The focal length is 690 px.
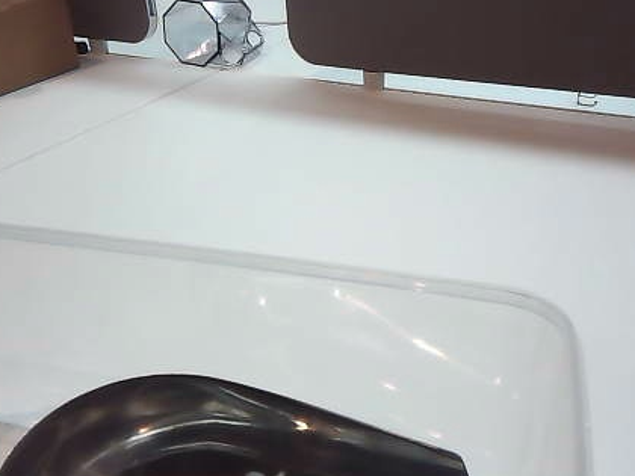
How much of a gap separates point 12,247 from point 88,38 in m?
0.490

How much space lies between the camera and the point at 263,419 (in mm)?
247

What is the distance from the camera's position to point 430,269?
43.2 centimetres

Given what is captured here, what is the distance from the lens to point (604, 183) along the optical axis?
527 mm

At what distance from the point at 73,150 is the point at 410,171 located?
1.011ft

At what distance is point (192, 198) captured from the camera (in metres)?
0.536

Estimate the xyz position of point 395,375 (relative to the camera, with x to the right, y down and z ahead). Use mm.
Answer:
(39, 70, 347)

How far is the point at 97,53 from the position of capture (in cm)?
92.9

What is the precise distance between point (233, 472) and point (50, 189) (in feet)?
1.286

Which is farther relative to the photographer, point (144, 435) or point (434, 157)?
point (434, 157)

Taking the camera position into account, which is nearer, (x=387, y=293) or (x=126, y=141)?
(x=387, y=293)

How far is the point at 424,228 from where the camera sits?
47.9 cm

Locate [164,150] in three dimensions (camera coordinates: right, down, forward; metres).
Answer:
(-0.139, -0.079, 0.623)

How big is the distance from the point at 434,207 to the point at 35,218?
0.976 feet

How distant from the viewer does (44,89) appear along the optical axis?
801mm

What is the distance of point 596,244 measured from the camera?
45.1 centimetres

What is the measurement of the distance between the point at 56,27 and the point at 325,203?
0.500m

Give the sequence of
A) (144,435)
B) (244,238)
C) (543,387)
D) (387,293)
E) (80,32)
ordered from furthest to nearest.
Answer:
(80,32) > (244,238) > (387,293) > (543,387) > (144,435)

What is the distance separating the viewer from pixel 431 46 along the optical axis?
2.234 ft

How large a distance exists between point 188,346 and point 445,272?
16.4 centimetres

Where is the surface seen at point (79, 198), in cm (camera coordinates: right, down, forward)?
(-18.7, -3.1, 54.4)

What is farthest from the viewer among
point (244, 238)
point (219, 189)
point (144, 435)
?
point (219, 189)

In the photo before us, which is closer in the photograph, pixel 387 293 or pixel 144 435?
pixel 144 435
